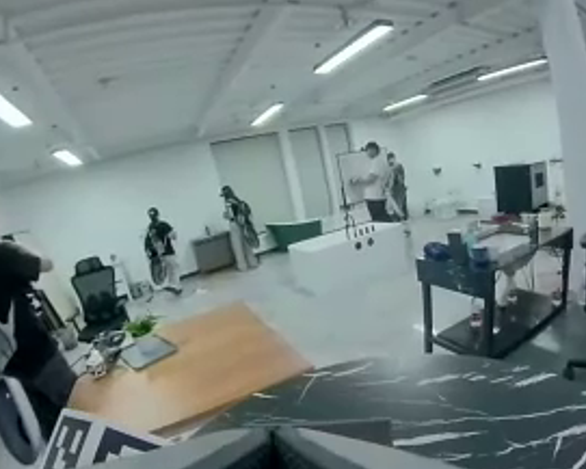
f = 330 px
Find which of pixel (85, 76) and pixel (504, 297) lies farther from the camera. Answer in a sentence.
The more distant is pixel (85, 76).
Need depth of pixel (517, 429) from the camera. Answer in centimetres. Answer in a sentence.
The depth is 42 centimeters.
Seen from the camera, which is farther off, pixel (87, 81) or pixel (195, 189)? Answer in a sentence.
The more distant is pixel (195, 189).
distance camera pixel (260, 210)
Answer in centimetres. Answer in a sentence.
Its depth is about 533 centimeters.
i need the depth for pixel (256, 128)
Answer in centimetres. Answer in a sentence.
The depth is 526 centimeters.
